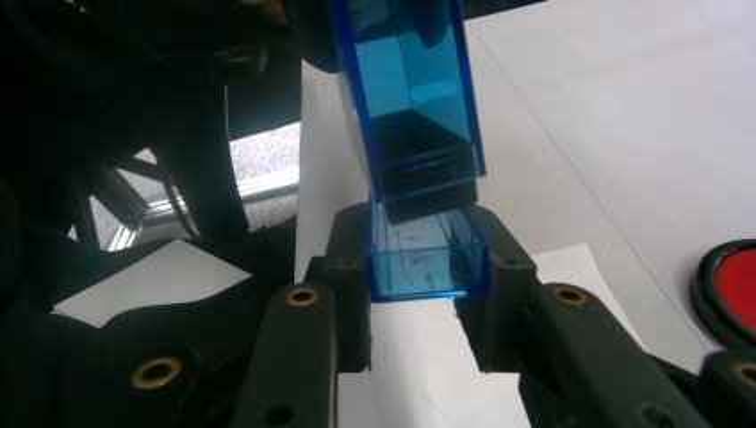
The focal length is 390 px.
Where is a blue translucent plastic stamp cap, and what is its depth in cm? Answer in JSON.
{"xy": [423, 139], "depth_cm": 8.3}
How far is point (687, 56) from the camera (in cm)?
32.4
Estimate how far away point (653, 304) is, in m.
0.193
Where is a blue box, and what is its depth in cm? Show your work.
Location: (428, 254)
Endpoints: (366, 251), (489, 251)
Size in the image = 489 - 366 = 123 px
Physical size: about 2.5 cm
Depth = focal length * physical size / size in the image = 390 * 2.5 / 123 = 7.9 cm
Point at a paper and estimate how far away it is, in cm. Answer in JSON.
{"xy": [179, 275], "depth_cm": 29.6}
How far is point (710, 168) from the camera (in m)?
0.243
